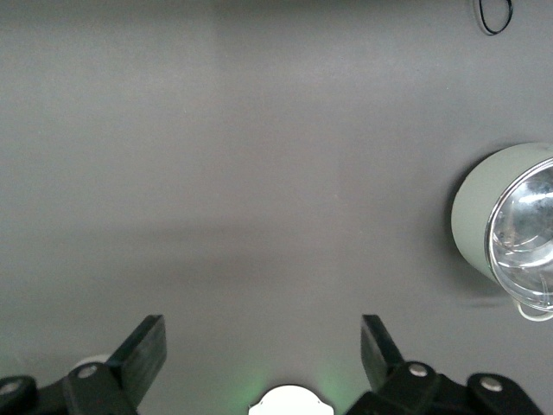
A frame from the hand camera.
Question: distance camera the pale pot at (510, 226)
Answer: 585 millimeters.

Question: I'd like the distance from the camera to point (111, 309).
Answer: 683 millimeters.

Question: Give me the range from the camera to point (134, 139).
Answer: 595 millimeters.

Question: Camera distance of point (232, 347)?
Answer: 698 millimeters.

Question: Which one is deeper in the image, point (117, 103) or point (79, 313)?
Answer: Point (79, 313).

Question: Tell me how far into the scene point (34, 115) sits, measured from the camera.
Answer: 589 millimeters.

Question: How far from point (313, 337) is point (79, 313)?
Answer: 488 millimeters.

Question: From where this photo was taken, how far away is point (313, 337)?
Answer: 686 millimeters.

